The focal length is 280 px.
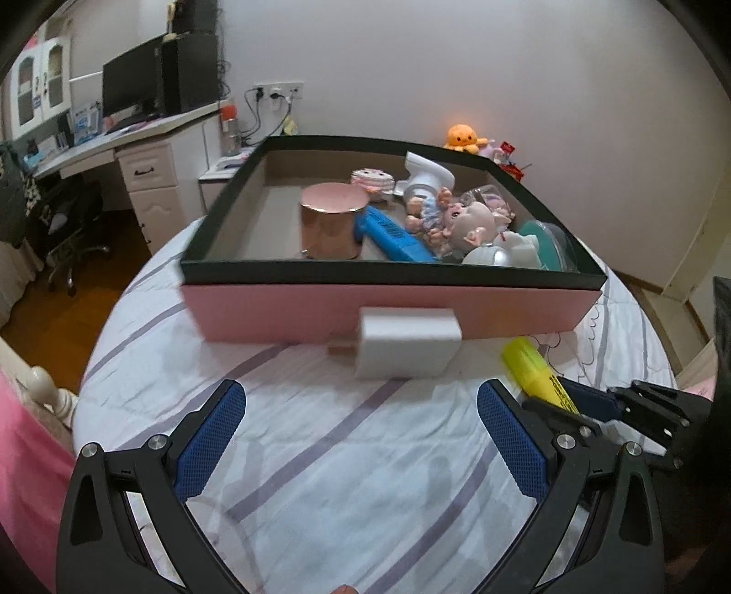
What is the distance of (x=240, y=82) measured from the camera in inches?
37.86

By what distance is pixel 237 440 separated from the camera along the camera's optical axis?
4.47 inches

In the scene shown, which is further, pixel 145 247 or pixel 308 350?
pixel 145 247

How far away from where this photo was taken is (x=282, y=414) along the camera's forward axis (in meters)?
0.127

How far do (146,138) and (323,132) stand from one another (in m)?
0.805

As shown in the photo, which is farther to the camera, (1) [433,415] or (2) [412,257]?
(2) [412,257]

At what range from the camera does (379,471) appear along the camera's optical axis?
111mm

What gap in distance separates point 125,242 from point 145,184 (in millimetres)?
810

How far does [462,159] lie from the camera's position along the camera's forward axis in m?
0.301

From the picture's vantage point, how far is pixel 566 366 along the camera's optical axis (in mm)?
160

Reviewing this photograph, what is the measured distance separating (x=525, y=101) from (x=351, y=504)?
1566 mm

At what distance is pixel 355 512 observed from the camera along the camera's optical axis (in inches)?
3.80

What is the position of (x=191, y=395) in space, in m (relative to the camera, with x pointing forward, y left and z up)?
(0.124, 0.088, -0.050)

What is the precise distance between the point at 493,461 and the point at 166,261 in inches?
10.60

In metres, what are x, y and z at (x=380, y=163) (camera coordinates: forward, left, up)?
(0.300, -0.026, 0.160)

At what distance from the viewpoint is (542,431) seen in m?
0.068

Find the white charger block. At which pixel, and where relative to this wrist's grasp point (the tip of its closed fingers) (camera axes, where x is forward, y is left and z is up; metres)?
(406, 343), offset (-0.003, -0.022, 0.015)

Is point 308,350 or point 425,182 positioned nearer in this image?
point 308,350
